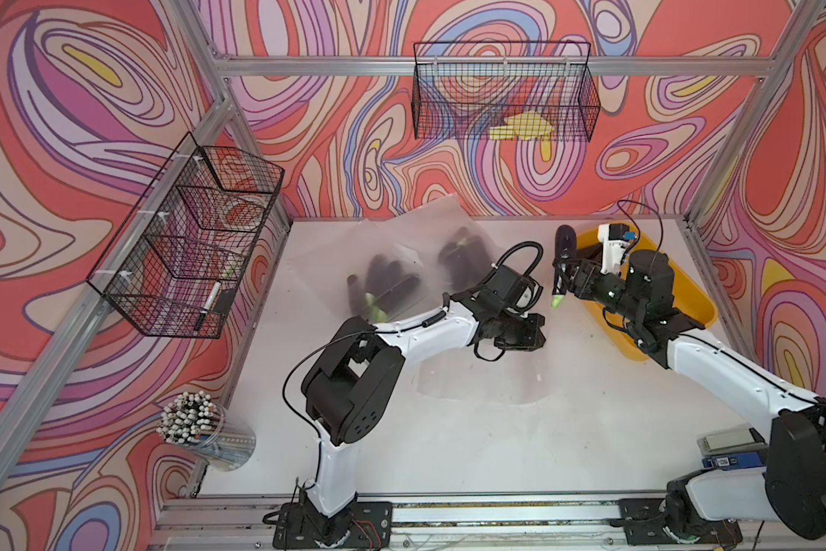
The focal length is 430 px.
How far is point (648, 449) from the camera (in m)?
0.837
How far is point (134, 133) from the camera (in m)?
0.709
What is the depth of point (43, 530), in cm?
55.8
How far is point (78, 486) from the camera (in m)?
0.607
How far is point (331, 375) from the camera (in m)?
0.518
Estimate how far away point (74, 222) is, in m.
0.601
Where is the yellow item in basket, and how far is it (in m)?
(524, 125), 0.927 m
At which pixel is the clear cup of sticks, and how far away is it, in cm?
(196, 421), 69.3 cm
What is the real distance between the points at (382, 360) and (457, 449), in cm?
43.3
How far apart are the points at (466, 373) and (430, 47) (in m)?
0.702
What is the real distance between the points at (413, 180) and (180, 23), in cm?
58.1
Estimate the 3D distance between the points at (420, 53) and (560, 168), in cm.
46.0
